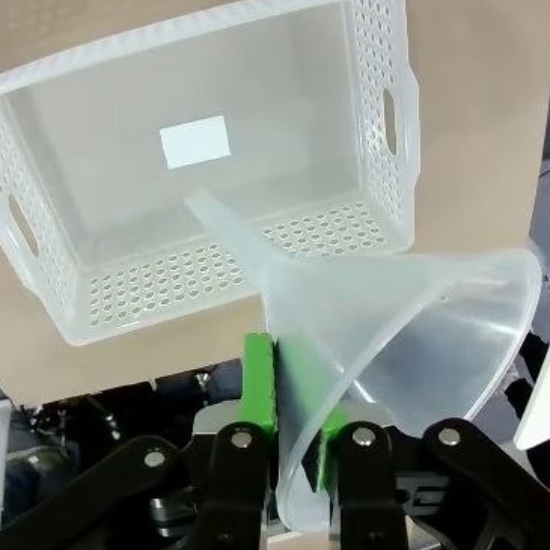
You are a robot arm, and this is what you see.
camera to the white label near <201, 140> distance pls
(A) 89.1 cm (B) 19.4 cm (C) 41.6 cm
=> (C)
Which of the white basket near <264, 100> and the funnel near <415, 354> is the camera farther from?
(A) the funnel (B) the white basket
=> (B)
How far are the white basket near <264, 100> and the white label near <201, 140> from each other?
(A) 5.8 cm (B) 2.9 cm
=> (A)
